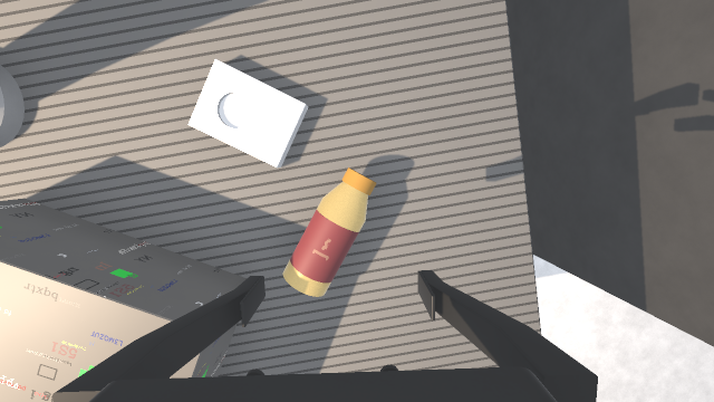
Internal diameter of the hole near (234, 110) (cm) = 3.2
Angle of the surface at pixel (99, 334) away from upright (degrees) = 90
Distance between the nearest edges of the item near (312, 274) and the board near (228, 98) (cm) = 5.2
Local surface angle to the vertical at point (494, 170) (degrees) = 90
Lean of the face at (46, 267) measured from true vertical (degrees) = 0
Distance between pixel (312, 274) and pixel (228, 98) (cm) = 17.8
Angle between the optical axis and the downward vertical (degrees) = 7
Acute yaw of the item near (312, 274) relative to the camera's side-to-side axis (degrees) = 61
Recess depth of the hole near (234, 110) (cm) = 0.4
